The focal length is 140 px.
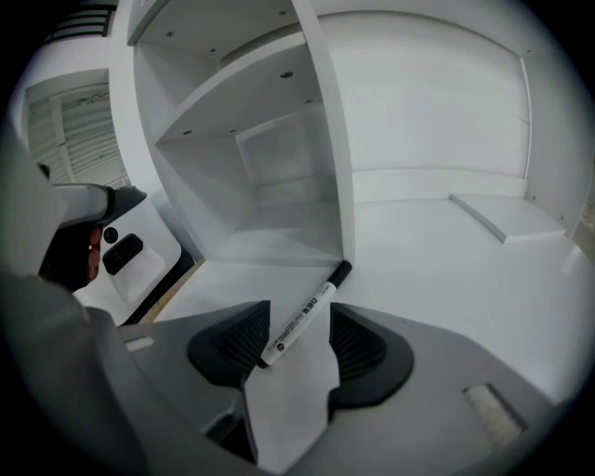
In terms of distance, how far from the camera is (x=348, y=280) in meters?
0.16

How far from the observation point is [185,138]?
0.592 ft

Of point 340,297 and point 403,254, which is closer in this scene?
point 340,297

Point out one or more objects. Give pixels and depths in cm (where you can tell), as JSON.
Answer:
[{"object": "white desk", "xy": [447, 260]}, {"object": "marker", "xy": [302, 314], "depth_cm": 12.7}]

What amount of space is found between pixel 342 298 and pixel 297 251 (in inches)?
4.12

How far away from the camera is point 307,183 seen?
36.0cm

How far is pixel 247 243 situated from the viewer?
0.927ft

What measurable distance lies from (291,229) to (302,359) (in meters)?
0.22

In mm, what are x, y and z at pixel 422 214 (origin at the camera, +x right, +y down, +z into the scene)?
(258, -44, 239)

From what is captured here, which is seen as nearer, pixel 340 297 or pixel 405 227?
pixel 340 297

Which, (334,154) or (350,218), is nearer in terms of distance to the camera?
(334,154)

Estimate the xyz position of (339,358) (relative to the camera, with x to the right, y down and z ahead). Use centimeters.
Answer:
(3.1, 9.7, 8.7)

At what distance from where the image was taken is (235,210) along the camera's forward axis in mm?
336

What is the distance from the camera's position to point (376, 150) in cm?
27.9

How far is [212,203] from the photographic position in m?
0.27

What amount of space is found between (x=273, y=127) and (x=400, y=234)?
380 millimetres

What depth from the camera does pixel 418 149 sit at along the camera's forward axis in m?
0.24

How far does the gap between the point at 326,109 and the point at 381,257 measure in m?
0.19
